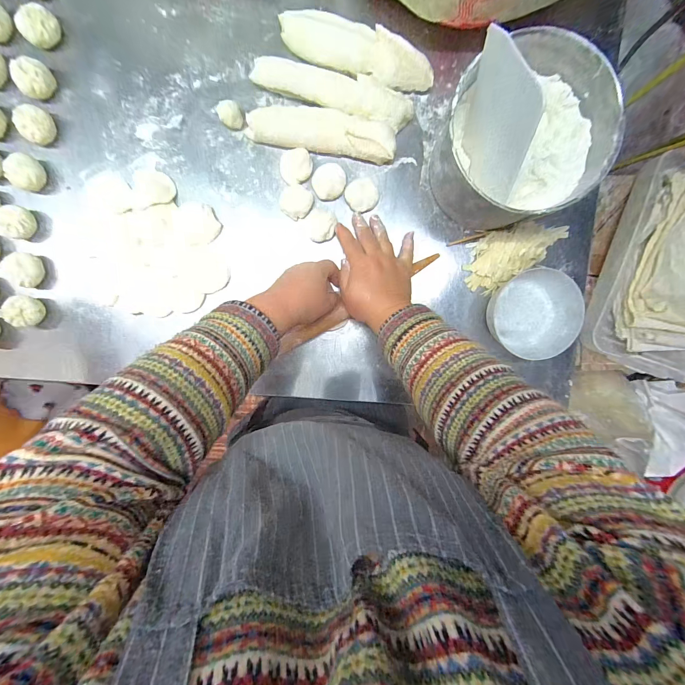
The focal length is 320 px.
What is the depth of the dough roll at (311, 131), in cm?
41.3
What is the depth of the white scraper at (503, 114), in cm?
32.7
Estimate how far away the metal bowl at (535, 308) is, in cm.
43.3
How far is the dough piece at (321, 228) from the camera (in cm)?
43.5
